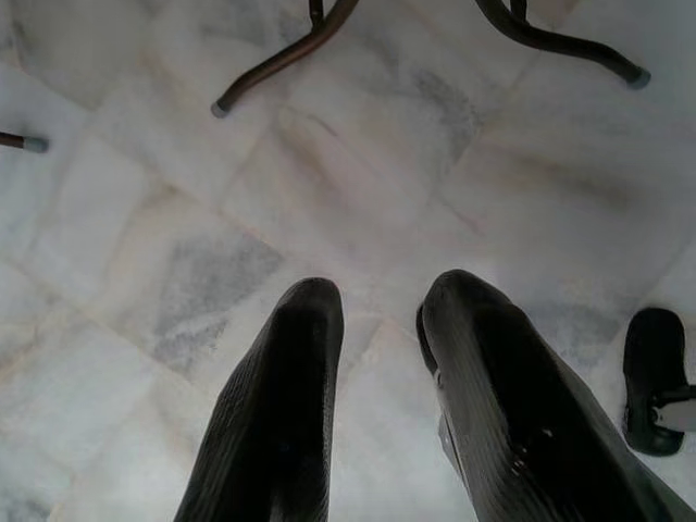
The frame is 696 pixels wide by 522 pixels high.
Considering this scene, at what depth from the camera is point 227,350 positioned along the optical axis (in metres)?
0.702

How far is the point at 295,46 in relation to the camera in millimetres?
571

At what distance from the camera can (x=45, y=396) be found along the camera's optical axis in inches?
29.09

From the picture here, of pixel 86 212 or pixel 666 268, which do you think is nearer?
pixel 666 268

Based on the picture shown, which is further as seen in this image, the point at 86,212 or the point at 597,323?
the point at 86,212

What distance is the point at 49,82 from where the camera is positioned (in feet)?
2.769

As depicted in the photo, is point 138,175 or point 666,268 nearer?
point 666,268

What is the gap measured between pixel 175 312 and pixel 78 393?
214 millimetres

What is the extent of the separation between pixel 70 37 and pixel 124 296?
1.751ft

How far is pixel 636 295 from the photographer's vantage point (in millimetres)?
635

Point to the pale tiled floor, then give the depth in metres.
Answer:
(359, 197), 0.689 metres

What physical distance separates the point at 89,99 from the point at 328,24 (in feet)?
1.795

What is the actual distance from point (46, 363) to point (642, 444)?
923 mm

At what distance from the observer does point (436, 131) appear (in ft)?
2.228

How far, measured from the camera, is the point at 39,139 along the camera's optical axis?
809 millimetres

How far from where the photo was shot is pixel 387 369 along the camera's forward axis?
66.3 cm

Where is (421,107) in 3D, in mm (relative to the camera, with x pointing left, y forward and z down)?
(-103, 685, -239)

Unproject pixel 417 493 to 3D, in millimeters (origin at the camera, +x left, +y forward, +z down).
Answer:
(-91, 647, 336)
